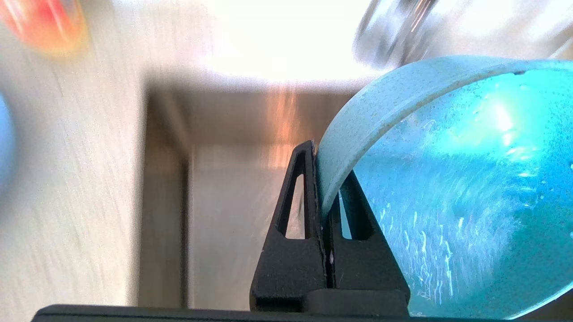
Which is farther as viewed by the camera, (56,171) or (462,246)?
(56,171)

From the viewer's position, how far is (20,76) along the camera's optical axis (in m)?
0.254

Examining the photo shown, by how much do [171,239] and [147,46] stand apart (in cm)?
21.0

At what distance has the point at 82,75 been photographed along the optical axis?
26.7 centimetres

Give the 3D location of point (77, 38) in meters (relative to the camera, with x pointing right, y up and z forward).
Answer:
(-0.200, 0.121, 0.277)

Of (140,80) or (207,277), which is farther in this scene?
(207,277)

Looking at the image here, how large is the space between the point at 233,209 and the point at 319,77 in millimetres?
253

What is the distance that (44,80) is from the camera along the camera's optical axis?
25.7 cm

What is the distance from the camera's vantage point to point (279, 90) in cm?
33.3

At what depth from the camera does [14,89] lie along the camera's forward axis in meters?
0.249

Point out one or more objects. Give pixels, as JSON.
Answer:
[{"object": "wet bowl", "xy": [452, 188]}]

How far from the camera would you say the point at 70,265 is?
219 millimetres

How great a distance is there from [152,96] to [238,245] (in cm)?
26.2

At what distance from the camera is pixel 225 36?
1.025 ft

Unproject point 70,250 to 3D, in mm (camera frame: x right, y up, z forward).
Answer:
(-165, -65, 222)

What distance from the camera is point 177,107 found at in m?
0.342

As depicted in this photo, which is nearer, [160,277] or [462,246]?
[462,246]

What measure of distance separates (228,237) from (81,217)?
0.810 feet
